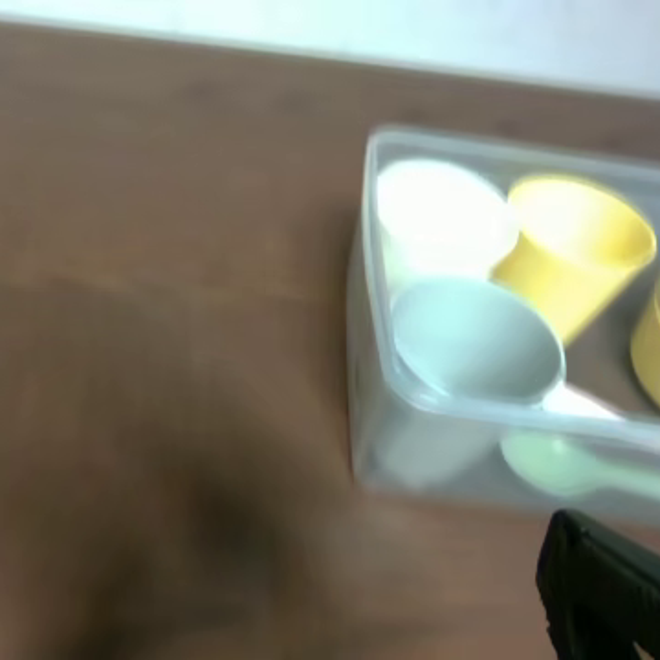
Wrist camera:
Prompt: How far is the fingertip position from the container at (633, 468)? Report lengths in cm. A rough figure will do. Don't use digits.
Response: twenty-three centimetres

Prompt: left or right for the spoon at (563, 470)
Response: right

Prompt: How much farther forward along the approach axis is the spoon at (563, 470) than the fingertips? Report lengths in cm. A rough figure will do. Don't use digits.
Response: thirteen centimetres

